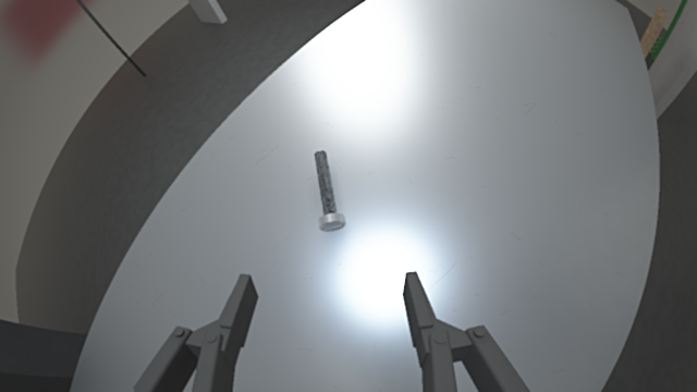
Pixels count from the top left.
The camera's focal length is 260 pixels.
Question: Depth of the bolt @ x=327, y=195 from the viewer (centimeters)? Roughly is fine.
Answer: About 22 centimeters from the camera.

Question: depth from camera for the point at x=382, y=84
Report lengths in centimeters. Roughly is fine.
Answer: 28 centimeters from the camera.

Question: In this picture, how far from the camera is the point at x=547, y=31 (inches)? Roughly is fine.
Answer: Estimated at 11 inches.

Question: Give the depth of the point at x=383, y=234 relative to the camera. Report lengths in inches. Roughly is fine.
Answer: It's 8 inches away.

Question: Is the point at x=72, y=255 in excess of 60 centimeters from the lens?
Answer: yes

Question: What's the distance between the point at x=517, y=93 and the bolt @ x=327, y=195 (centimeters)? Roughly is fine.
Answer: Estimated: 25 centimeters.

